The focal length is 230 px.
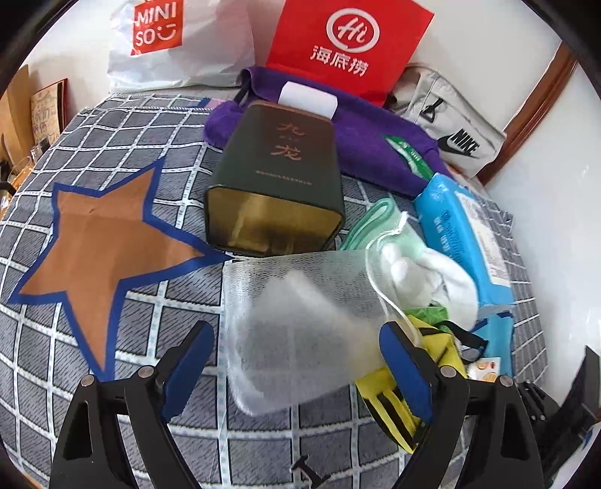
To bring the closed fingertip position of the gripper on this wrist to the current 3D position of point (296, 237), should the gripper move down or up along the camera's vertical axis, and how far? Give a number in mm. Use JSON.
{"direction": "up", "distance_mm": 50}

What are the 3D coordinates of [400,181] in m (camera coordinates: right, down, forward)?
(0.119, -0.093, 0.237)

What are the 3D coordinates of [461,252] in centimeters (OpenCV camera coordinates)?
(15.8, -0.9, 18.0)

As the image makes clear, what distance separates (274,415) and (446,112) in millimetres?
543

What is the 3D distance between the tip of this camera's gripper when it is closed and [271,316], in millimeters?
16

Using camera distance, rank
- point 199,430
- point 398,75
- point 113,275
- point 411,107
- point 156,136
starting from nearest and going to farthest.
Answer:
point 199,430 < point 113,275 < point 156,136 < point 398,75 < point 411,107

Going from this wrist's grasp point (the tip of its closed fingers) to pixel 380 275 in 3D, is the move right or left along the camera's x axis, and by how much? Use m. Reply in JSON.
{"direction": "right", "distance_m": 0.055}

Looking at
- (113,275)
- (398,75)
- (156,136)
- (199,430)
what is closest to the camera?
(199,430)

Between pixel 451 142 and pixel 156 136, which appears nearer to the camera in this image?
pixel 156 136

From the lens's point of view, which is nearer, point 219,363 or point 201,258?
point 219,363

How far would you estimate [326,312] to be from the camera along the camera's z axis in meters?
0.137

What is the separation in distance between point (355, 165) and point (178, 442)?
280 mm

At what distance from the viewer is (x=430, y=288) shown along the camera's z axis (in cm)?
16.2

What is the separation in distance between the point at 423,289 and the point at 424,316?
0.071ft

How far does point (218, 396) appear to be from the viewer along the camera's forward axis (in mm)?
110

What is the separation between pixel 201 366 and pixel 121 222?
12.8cm

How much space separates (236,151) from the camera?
12.3cm

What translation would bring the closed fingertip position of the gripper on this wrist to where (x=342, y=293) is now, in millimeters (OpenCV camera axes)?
(28, -15, 10)

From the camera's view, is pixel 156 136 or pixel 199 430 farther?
pixel 156 136

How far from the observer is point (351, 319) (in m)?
0.136

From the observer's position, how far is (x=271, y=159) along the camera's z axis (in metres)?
0.125

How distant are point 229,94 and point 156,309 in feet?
1.052

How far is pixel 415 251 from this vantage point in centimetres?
15.8

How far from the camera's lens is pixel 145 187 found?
6.23 inches

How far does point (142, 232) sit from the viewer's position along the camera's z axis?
14.1 cm

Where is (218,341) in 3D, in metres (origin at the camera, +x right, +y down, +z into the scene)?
(-0.047, 0.048, 0.126)

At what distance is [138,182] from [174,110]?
0.142 metres
